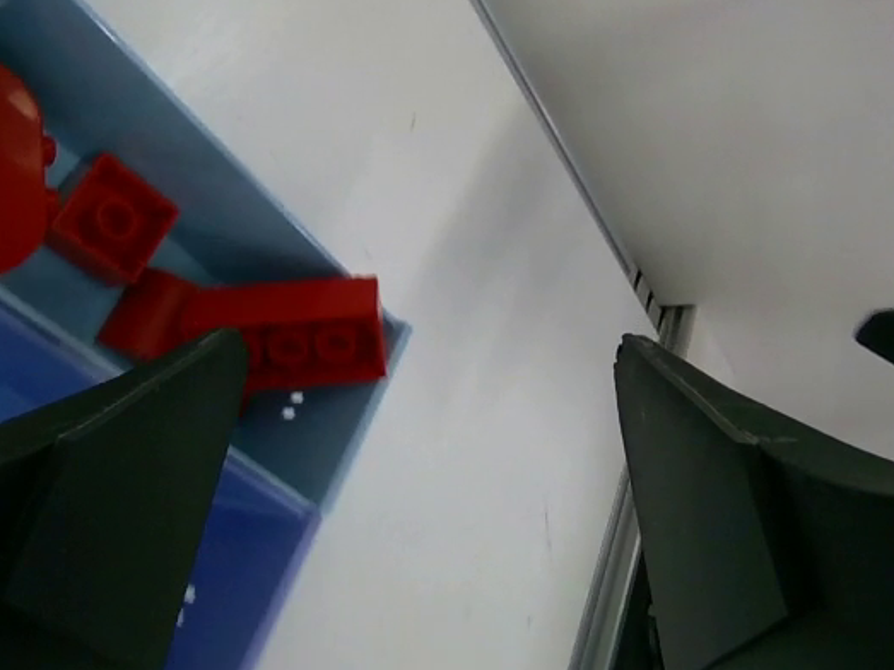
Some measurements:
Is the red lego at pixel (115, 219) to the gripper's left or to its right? left
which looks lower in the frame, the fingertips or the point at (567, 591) the point at (567, 591)
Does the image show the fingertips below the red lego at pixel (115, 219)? yes
